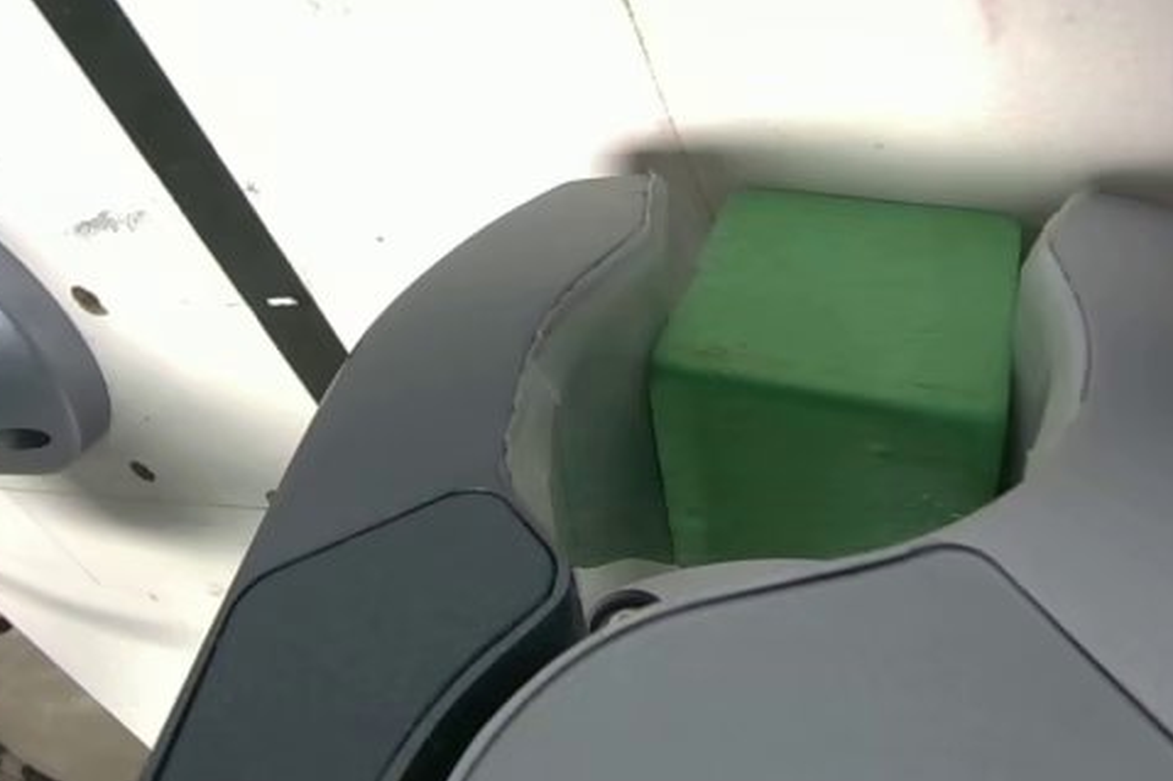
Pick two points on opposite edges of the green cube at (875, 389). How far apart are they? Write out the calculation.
Physical size ≈ 3.9 cm
Endpoints: (651, 371), (1007, 400)
Size in the image = √((1007 - 651)² + (400 - 371)²) = 357 px
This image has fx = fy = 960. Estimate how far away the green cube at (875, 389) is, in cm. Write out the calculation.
Distance = focal length × physical size / size in the image = 960 × 3.9 / 357 = 10.5 cm
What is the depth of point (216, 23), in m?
0.16
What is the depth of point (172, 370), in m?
0.23
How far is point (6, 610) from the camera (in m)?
0.41
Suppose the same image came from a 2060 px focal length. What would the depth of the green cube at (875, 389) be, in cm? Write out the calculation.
Distance = focal length × physical size / size in the image = 2060 × 3.9 / 357 = 22.5 cm
